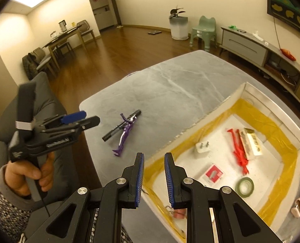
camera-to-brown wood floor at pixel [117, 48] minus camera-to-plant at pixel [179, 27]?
41.3 centimeters
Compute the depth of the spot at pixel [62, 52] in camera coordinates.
296.6 centimeters
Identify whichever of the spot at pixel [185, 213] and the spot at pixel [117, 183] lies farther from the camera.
the spot at pixel [185, 213]
